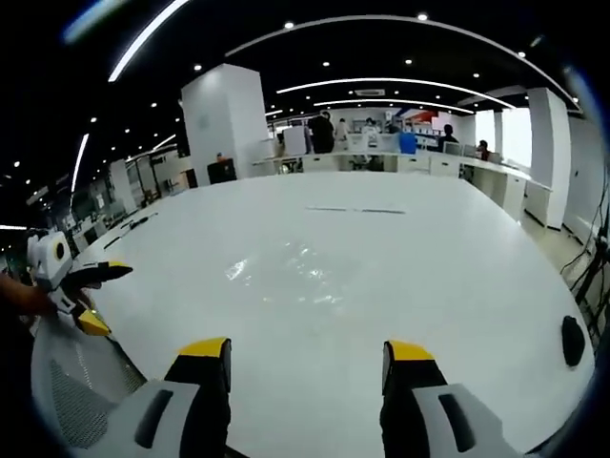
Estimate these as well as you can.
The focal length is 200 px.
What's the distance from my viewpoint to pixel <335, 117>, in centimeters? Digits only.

507.5

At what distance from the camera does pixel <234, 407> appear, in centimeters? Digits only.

15.2

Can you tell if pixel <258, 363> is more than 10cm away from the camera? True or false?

true

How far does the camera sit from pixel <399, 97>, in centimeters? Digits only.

428.6

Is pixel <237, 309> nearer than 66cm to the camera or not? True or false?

true

